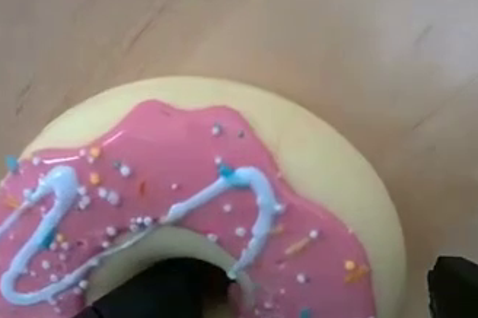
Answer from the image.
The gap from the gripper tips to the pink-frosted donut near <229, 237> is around 0.040 m.
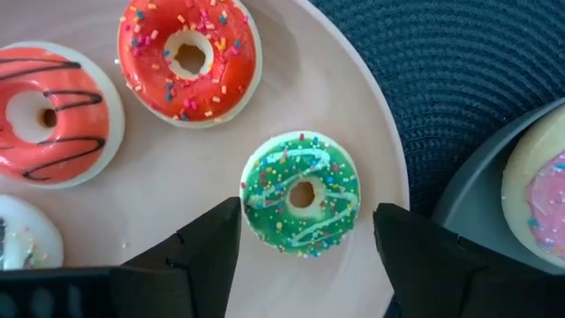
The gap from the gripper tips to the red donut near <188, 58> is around 0.070 m.
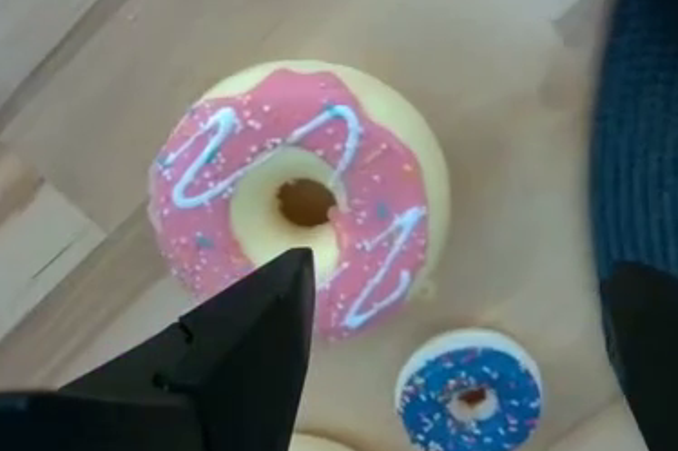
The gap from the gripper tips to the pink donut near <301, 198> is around 0.081 m.
